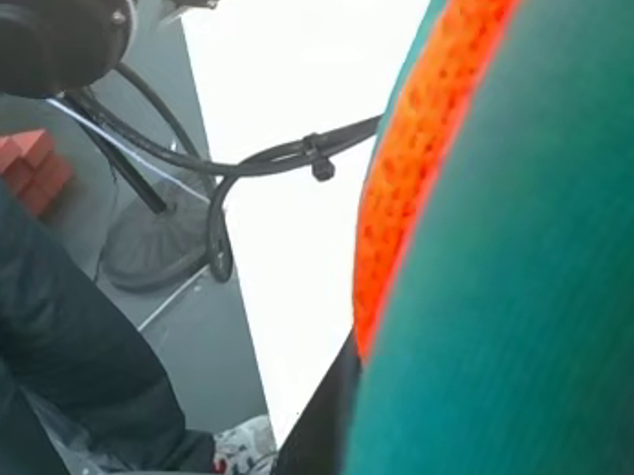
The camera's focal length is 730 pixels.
Question: Depth estimate for the spot at (402,186), please. In inches, please.
Answer: About 2.4 in.

Question: Between the spot at (85,44) and the spot at (499,413), what's closest to the camera?
Answer: The spot at (499,413).

Question: Which is the far one, the spot at (618,2) or the spot at (57,301)?
Answer: The spot at (57,301).

Question: Depth of the spot at (537,213) from the viewer? In inches, please.
Answer: About 2.1 in.

Question: I'd like the distance from the camera to the spot at (411,149). In inches, please.
Answer: About 2.4 in.

